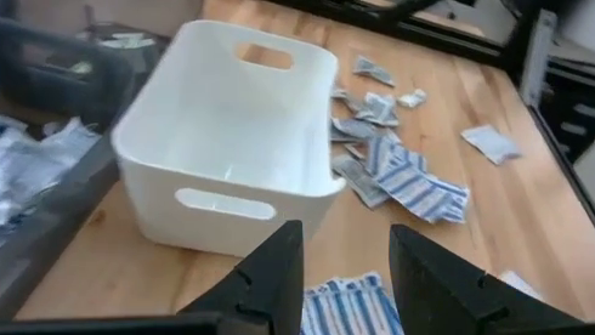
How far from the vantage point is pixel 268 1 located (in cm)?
63.4

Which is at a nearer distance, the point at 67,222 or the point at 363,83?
the point at 67,222

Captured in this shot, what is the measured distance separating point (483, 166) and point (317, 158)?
0.714 ft

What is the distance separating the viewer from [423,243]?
0.295 feet

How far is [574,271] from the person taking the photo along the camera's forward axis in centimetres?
33.7

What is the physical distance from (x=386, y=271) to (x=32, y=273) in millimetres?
230

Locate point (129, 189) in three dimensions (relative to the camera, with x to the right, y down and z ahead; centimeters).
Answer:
(-10.0, 1.3, 23.9)

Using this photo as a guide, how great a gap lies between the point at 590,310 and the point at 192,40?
406 mm

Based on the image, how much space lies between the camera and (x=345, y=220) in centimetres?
32.6

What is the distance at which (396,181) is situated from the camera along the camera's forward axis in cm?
35.8

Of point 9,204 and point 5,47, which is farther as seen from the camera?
point 5,47

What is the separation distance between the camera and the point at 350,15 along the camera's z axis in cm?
63.3

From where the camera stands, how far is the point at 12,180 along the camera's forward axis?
24.8 centimetres

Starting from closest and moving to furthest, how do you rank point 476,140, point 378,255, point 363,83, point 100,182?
point 100,182, point 378,255, point 476,140, point 363,83

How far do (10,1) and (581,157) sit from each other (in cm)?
88.3

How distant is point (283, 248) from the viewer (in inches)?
3.46

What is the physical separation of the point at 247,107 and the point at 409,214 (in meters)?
0.19

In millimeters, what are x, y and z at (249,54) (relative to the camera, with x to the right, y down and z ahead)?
(-61, -145, 506)

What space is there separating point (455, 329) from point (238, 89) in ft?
1.14

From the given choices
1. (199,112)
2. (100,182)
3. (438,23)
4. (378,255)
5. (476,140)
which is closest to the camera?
(100,182)

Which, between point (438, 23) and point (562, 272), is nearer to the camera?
point (562, 272)

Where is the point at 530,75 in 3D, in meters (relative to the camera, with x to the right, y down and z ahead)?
(0.362, -0.143, 0.593)

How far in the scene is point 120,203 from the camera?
29.1 cm
